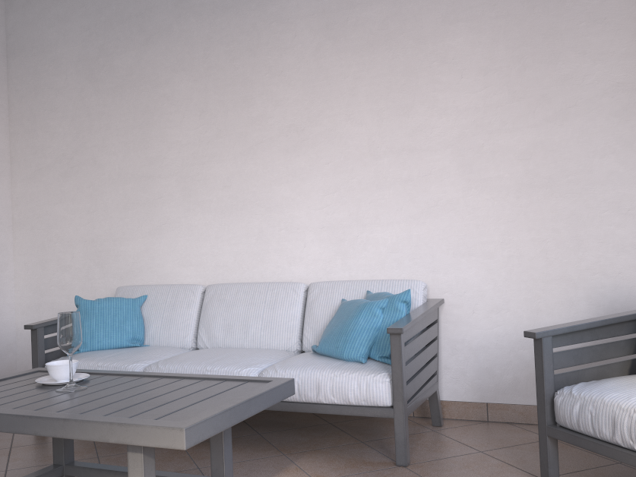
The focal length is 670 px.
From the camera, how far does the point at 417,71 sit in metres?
3.69

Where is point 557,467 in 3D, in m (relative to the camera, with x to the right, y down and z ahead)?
(0.91, 0.87, 2.57)

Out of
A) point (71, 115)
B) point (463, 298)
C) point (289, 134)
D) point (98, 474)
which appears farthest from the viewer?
point (71, 115)

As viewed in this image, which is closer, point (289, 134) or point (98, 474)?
point (98, 474)

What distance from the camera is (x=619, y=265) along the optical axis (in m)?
3.30

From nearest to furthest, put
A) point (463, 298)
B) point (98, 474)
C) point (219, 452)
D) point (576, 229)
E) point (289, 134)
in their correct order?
point (219, 452)
point (98, 474)
point (576, 229)
point (463, 298)
point (289, 134)

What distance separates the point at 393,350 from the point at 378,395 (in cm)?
21

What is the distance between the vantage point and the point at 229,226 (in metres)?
4.16

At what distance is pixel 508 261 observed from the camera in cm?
351

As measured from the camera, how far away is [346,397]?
2.98m

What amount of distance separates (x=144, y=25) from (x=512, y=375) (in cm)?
314

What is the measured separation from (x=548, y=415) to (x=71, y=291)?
334 centimetres

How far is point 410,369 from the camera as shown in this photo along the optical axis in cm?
301

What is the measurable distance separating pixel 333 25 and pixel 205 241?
153 cm

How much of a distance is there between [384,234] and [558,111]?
1100mm

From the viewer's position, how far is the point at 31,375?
2.81m

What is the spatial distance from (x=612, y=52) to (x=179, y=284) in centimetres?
269

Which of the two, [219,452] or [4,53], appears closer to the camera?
[219,452]

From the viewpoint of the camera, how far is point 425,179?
12.1 feet

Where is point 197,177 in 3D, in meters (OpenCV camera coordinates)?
(-0.77, -0.39, 4.25)

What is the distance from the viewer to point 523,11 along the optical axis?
3.47m

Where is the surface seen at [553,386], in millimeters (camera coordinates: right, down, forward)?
(894, 564, 2579)

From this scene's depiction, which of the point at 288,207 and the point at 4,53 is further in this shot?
the point at 4,53
